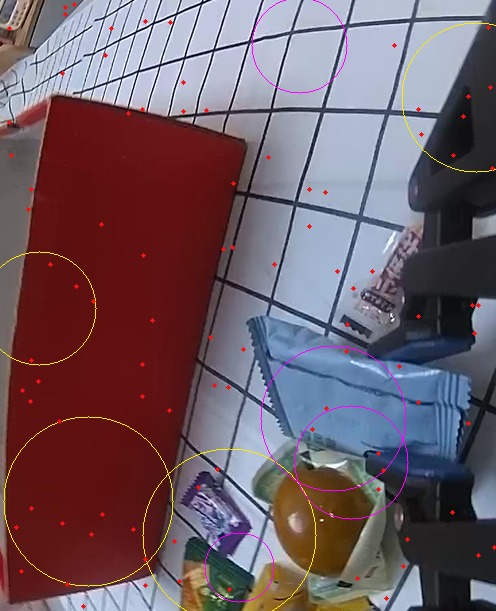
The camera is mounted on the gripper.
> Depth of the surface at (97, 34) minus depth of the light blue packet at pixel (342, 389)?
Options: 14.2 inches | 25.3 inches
14.2 inches
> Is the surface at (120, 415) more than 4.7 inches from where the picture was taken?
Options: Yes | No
Yes
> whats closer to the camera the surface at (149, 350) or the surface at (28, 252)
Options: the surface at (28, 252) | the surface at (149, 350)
the surface at (28, 252)
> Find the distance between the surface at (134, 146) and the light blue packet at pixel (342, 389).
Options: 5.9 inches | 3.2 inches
5.9 inches
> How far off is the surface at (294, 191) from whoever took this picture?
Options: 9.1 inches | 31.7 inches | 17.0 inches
9.1 inches
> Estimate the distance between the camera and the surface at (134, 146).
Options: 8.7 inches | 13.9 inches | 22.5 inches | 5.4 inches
8.7 inches
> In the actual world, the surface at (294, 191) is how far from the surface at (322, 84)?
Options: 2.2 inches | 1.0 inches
2.2 inches
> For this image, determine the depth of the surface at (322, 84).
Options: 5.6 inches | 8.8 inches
8.8 inches
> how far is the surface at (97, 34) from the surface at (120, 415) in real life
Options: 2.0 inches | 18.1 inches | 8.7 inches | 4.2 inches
18.1 inches
